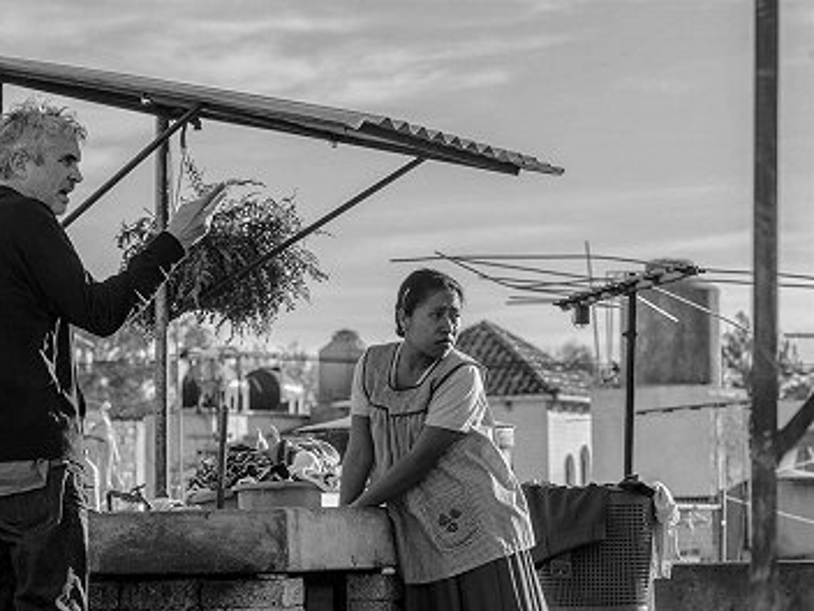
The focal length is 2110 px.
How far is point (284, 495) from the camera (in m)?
7.793
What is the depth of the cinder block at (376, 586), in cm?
704.7
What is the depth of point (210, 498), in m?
8.977
